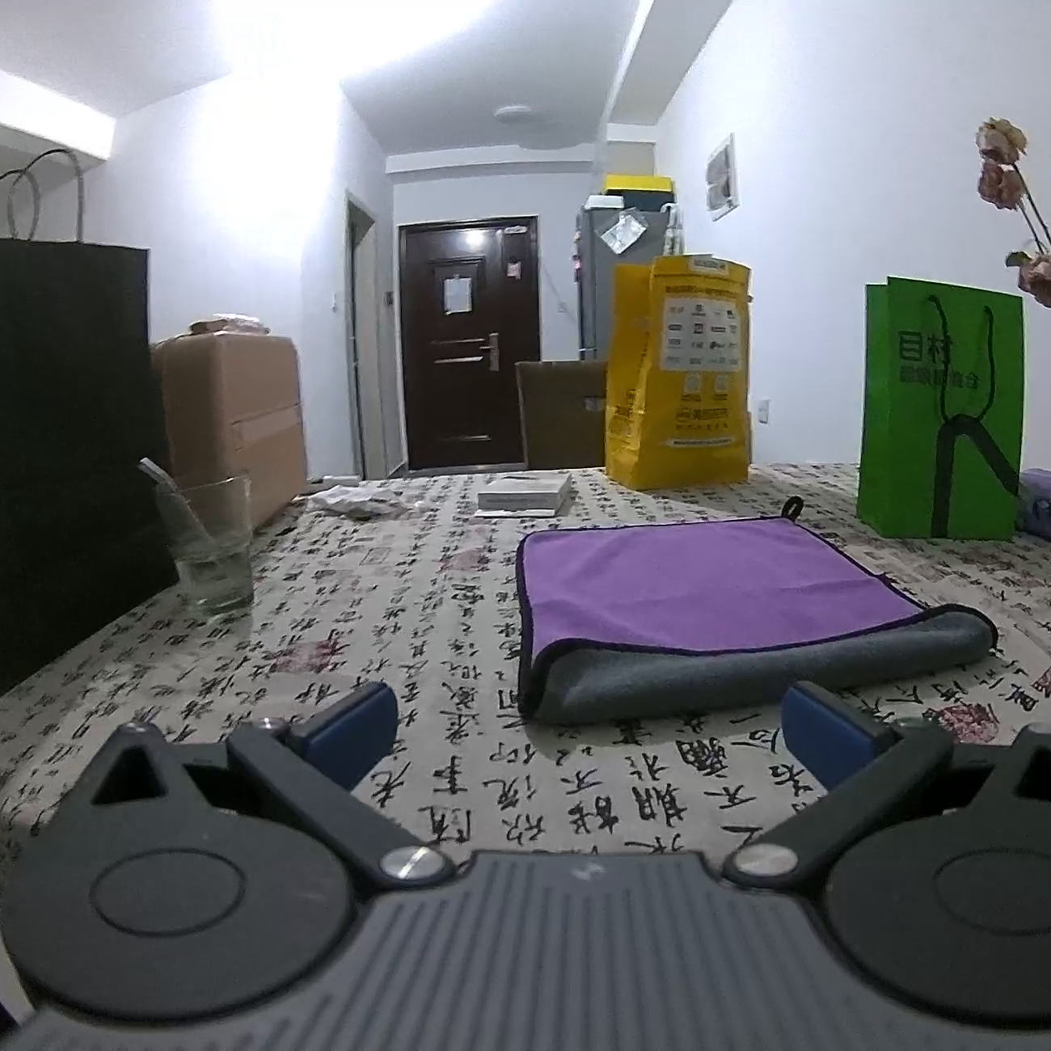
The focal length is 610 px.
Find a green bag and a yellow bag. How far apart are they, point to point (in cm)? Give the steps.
Green bag: pixel (939, 413), depth ~ 53.4 cm
Yellow bag: pixel (681, 373), depth ~ 73.4 cm
Difference in the image plane ~ 25.6 cm
Depth difference = 73.4 - 53.4 = 20.0 cm
Straight-line distance = sqrt(difference in the image plane**2 + depth difference**2) = sqrt(25.6**2 + 20.0**2) = 32.5 cm
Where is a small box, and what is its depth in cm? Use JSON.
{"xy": [523, 494], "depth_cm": 68.9}
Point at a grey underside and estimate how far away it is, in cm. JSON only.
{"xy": [703, 679], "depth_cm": 30.0}
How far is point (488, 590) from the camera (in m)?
0.467
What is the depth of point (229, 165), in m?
2.278
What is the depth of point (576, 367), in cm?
146.1
